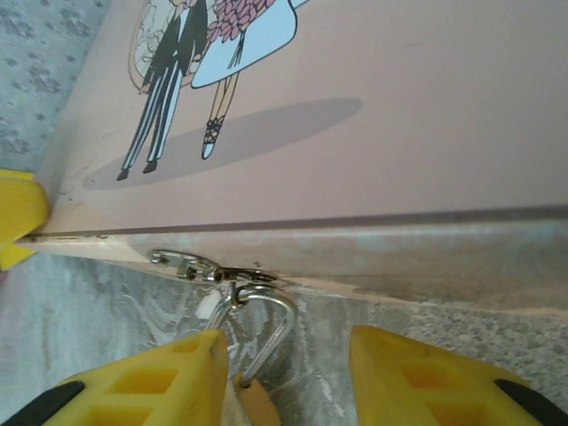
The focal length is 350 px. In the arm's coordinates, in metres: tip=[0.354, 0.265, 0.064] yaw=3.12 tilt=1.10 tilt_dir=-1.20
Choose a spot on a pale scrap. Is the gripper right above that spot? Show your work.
Pale scrap: pixel (211, 306)
Spot straight below the gripper: (363, 359)
Offset right in the picture ≈ -0.083 m
Offset up in the picture ≈ 0.031 m
Picture right, in the arm's axes = (cos(yaw), sin(yaw)) = (cos(3.12), sin(3.12)) = (-1.000, 0.022)
Picture up, in the arm's axes = (-sin(yaw), cos(yaw)) = (-0.022, -1.000)
Move = offset right * picture right + offset up * picture up = -0.083 * (-1.000, 0.022) + 0.031 * (-0.022, -1.000) = (0.082, -0.033) m
Target = tip + move = (0.354, 0.265) + (0.082, -0.033) = (0.436, 0.232) m
Length of the move = sqrt(0.082^2 + (-0.033)^2) = 0.088 m
Lined up (within 0.02 m)? 0.088 >= 0.02, so no
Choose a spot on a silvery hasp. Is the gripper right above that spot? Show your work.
Silvery hasp: pixel (191, 264)
Spot straight below the gripper: (363, 359)
Offset right in the picture ≈ -0.012 m
Offset up in the picture ≈ 0.018 m
Picture right, in the arm's axes = (cos(yaw), sin(yaw)) = (cos(3.12), sin(3.12)) = (-1.000, 0.022)
Picture up, in the arm's axes = (-sin(yaw), cos(yaw)) = (-0.022, -1.000)
Move = offset right * picture right + offset up * picture up = -0.012 * (-1.000, 0.022) + 0.018 * (-0.022, -1.000) = (0.012, -0.018) m
Target = tip + move = (0.354, 0.265) + (0.012, -0.018) = (0.366, 0.247) m
Length of the move = sqrt(0.012^2 + (-0.018)^2) = 0.022 m
Lined up (within 0.02 m)? 0.022 >= 0.02, so no
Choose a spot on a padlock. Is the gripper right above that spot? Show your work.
Padlock: pixel (256, 402)
Spot straight below the gripper: (363, 359)
Offset right in the picture ≈ -0.049 m
Offset up in the picture ≈ -0.013 m
Picture right, in the arm's axes = (cos(yaw), sin(yaw)) = (cos(3.12), sin(3.12)) = (-1.000, 0.022)
Picture up, in the arm's axes = (-sin(yaw), cos(yaw)) = (-0.022, -1.000)
Move = offset right * picture right + offset up * picture up = -0.049 * (-1.000, 0.022) + (-0.013) * (-0.022, -1.000) = (0.049, 0.012) m
Target = tip + move = (0.354, 0.265) + (0.049, 0.012) = (0.403, 0.277) m
Length of the move = sqrt(0.049^2 + 0.012^2) = 0.050 m
Lined up (within 0.02 m)? 0.050 >= 0.02, so no
